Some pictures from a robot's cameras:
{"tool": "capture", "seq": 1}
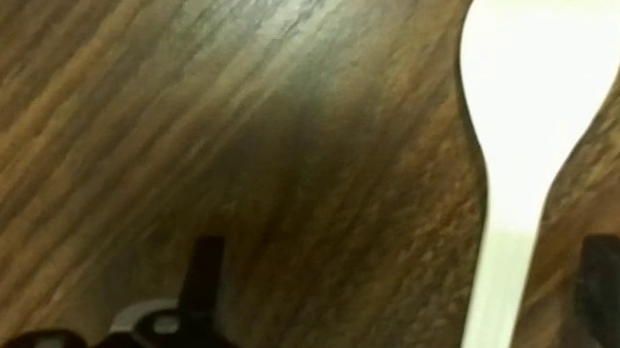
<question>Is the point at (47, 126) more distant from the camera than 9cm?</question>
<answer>Yes.</answer>
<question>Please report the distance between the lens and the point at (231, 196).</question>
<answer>Approx. 16.7cm.</answer>
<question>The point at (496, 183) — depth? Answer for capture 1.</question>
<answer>Approx. 16.7cm.</answer>
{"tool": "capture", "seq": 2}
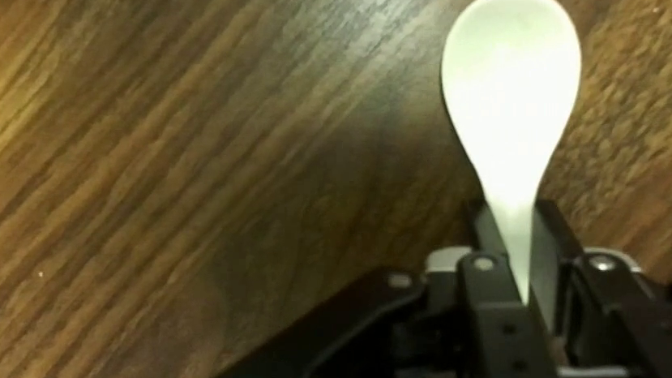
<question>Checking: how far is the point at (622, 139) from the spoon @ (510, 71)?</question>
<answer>Approx. 3.9cm.</answer>
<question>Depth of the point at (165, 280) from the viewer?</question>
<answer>Approx. 18.4cm.</answer>
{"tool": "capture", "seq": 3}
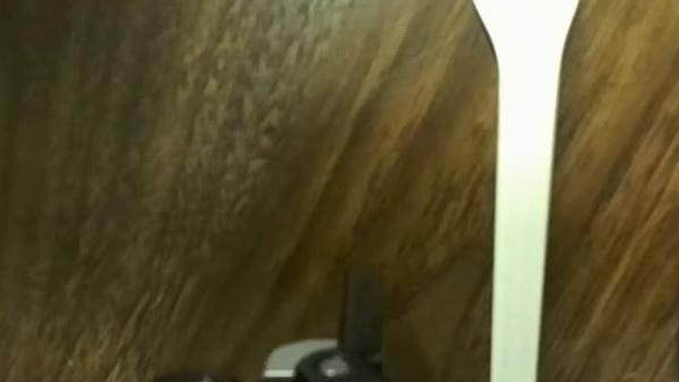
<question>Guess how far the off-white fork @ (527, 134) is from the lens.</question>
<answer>Approx. 16.4cm.</answer>
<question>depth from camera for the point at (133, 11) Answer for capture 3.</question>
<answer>Approx. 17.1cm.</answer>
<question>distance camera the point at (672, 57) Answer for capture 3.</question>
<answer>Approx. 16.7cm.</answer>
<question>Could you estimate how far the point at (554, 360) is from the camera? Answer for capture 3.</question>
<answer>Approx. 17.8cm.</answer>
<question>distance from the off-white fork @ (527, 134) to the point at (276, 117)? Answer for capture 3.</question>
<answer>Approx. 5.1cm.</answer>
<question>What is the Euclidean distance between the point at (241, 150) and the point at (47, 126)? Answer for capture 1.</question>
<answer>Approx. 4.8cm.</answer>
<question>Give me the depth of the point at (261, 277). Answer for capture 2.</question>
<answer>Approx. 18.1cm.</answer>
